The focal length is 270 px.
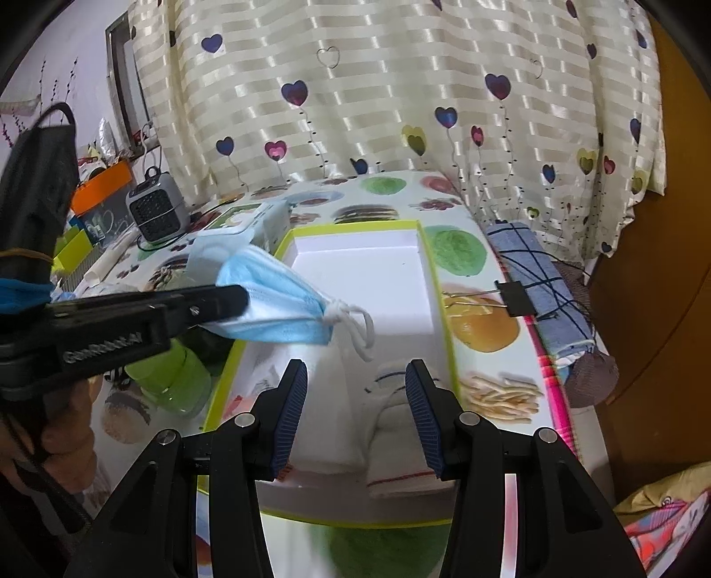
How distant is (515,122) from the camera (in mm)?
446

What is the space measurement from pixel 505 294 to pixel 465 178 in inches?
15.43

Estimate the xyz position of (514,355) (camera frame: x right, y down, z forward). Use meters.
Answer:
(0.128, 0.045, 0.187)

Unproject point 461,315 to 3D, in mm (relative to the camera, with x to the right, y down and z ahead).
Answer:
(95, 15, 228)

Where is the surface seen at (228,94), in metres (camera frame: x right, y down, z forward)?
(-0.278, -0.454, 0.434)

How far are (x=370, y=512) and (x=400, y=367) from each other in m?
0.086

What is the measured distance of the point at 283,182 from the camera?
22.93 inches

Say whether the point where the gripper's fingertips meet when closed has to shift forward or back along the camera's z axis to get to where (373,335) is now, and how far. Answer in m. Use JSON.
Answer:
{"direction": "forward", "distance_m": 0.088}

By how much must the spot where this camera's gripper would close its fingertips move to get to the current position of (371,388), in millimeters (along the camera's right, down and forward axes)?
(8, 12, 11)

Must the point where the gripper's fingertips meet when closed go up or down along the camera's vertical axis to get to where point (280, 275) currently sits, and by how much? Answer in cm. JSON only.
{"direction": "up", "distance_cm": 4.9}

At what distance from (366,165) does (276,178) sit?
0.688 feet

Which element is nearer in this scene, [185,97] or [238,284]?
[238,284]

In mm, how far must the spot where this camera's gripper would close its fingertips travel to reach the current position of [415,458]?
50

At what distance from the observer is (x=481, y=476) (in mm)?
50

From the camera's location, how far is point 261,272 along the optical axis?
15.3 cm

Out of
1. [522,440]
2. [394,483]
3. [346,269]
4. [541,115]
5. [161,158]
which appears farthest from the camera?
[161,158]

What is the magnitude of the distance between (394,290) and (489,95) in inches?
21.16

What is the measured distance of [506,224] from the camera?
593mm

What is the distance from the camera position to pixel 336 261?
30.4cm

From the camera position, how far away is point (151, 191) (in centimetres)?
36.9

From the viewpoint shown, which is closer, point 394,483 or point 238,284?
point 394,483

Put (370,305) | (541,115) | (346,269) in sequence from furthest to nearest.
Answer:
(541,115), (346,269), (370,305)

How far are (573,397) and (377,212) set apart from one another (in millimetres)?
557

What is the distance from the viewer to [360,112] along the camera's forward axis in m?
0.481

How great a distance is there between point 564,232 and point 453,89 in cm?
48.4

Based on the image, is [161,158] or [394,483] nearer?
[394,483]

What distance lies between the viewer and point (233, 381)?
0.580 ft
